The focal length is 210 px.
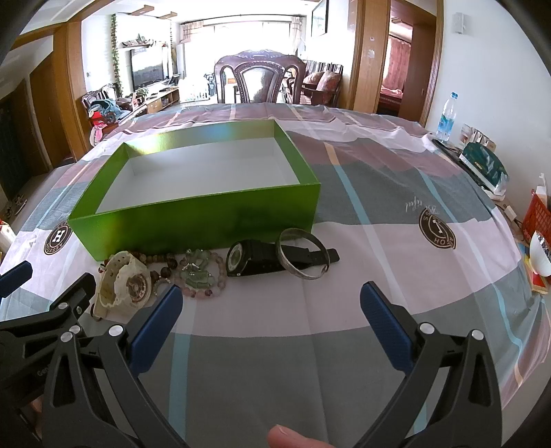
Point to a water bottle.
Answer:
(447, 115)

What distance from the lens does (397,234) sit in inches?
9.90

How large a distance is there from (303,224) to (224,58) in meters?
1.030

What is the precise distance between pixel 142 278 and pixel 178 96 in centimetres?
519.2

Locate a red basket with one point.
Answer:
[537, 216]

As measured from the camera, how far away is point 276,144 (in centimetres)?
34.8

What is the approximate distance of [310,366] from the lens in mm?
143

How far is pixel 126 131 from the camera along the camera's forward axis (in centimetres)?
53.5

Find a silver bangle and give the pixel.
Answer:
(302, 253)

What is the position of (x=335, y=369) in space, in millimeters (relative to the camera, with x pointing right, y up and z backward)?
(52, -120, -140)

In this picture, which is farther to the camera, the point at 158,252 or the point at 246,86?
the point at 246,86

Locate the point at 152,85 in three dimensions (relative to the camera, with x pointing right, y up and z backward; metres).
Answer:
(-2.489, 2.878, -3.170)

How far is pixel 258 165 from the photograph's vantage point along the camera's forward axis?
1.146 feet

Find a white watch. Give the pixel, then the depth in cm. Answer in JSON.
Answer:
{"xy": [123, 287], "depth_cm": 14.6}

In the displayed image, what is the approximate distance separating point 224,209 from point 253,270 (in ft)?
0.205

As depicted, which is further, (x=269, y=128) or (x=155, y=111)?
(x=155, y=111)

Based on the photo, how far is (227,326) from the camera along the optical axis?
168 millimetres

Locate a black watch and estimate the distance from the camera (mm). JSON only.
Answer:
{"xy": [262, 260], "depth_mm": 190}

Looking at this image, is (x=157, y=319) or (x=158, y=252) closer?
(x=157, y=319)

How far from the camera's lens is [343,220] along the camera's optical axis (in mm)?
267

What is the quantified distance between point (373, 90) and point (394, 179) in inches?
82.33

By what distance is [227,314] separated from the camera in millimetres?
176
